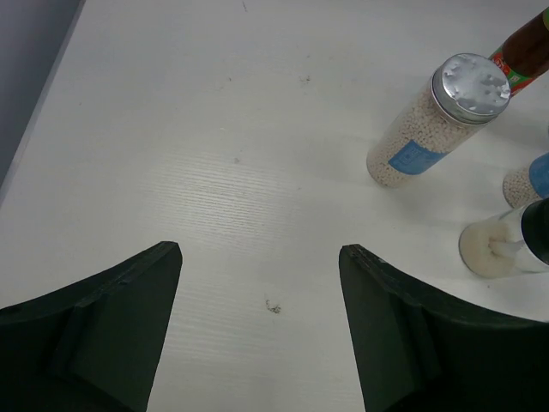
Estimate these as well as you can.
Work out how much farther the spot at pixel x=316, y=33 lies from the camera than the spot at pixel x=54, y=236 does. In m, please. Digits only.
0.103
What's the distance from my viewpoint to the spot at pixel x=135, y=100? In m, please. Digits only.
0.373
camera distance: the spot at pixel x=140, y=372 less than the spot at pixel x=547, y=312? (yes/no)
yes
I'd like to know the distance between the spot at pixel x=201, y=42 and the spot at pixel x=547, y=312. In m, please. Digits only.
0.497
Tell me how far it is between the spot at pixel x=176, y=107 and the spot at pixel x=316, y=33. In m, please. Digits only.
0.205
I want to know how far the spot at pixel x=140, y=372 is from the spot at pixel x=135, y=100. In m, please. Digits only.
0.339
